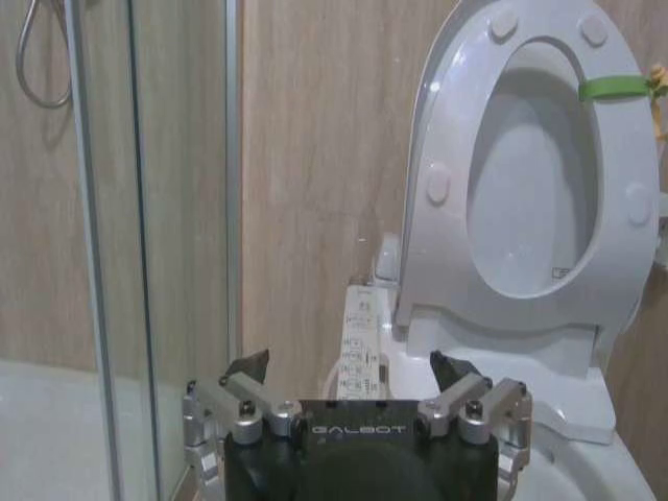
Looking through the camera, the raised lid seen at column 438, row 125 is about 53.4 centimetres away.
Looking through the camera, pixel column 26, row 382 is about 100.7 centimetres away.
Looking through the camera, pixel column 549, row 406 is about 59.0 centimetres away.
Looking through the camera, pixel column 41, row 44 is about 91.2 centimetres away.
Looking through the camera, pixel column 76, row 206 is about 96.6 centimetres away.
